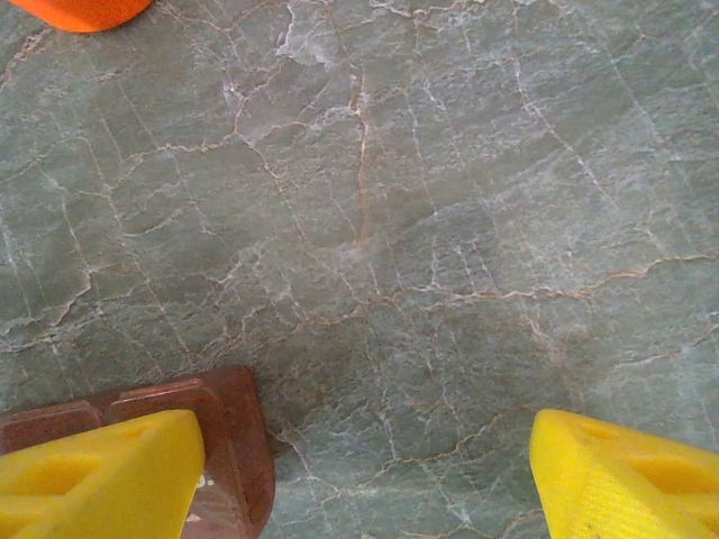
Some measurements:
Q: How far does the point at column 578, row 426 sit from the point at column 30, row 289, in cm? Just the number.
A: 14.4
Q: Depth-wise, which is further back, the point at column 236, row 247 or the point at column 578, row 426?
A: point at column 236, row 247
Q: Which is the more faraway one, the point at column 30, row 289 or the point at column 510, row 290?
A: point at column 30, row 289
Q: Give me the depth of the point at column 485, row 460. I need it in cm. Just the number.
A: 10.7
